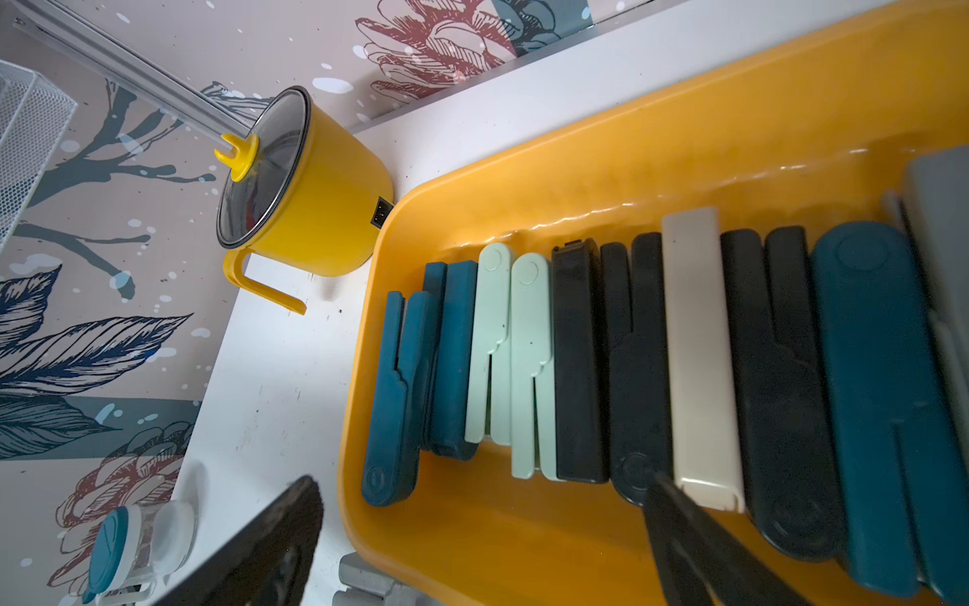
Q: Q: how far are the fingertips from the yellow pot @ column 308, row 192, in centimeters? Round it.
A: About 31 centimeters
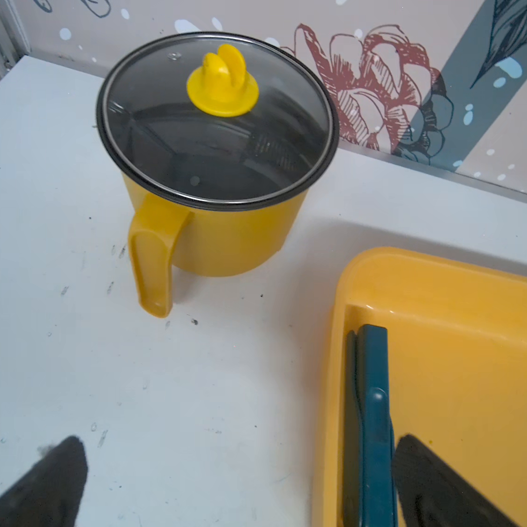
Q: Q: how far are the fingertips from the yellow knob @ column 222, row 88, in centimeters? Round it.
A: About 19 centimeters
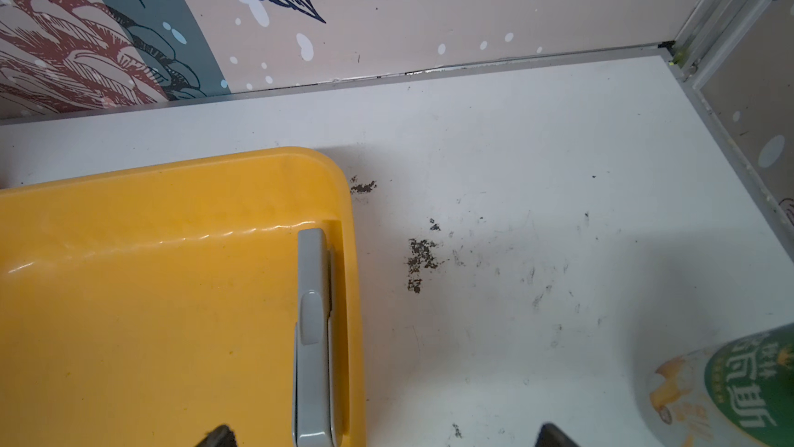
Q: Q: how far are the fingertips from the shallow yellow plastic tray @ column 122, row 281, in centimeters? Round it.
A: About 30 centimeters
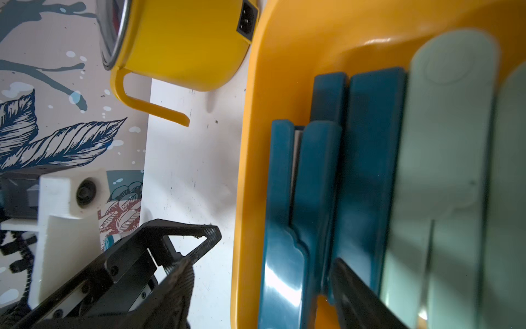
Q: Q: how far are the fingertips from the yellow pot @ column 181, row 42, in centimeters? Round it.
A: About 19 centimeters
